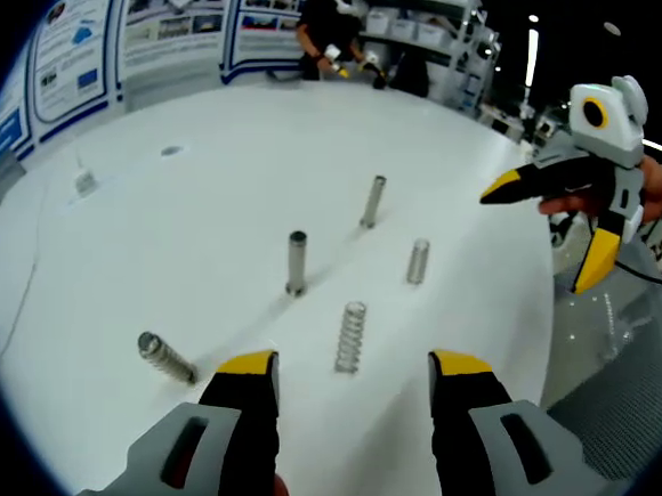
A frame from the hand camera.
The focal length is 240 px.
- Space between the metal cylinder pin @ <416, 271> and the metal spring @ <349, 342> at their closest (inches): 2
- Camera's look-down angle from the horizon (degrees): 45
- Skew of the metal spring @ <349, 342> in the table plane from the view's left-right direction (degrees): 78
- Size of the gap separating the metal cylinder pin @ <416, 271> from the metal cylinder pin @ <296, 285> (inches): 4
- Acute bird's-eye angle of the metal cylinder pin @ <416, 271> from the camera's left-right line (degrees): 68
